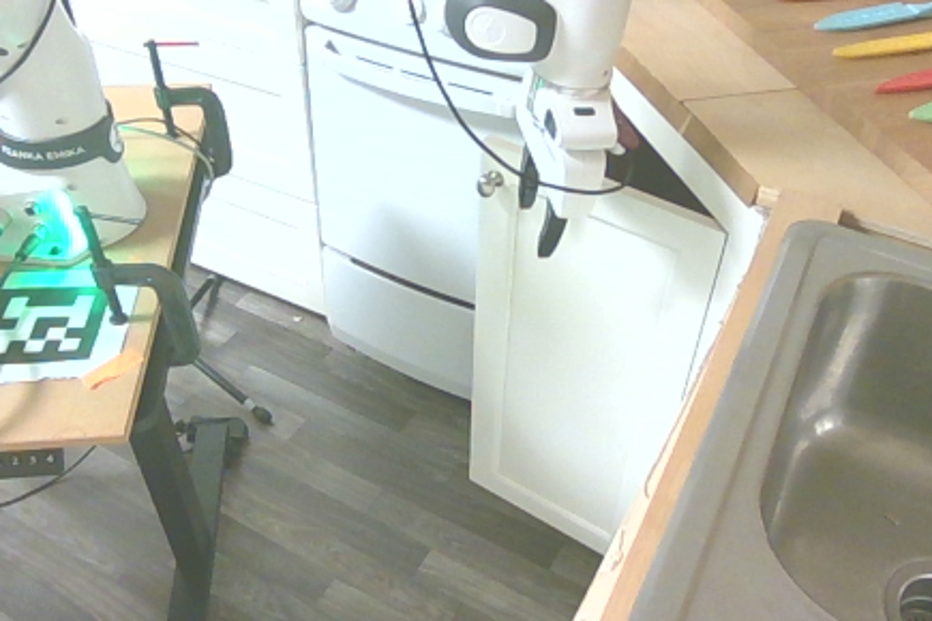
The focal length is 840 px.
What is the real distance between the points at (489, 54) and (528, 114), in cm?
16.2
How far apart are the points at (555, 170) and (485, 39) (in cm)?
15.7
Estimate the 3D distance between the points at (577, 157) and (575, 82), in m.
0.074
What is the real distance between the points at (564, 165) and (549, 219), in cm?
10.3
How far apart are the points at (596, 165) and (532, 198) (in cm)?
19.6
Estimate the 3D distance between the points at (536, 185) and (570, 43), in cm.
24.4
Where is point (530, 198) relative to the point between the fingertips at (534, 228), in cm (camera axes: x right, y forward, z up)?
-0.4, 1.9, 3.7
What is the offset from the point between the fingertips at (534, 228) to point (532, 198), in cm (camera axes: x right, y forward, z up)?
-0.1, 2.0, 3.7
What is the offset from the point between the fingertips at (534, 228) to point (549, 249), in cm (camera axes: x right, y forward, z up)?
1.5, -4.1, -2.5
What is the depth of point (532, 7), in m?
0.780
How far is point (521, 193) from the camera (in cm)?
102.3
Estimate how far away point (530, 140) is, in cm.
95.6
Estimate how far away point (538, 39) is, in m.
0.796
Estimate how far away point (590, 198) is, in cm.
86.1
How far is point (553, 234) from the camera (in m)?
0.948
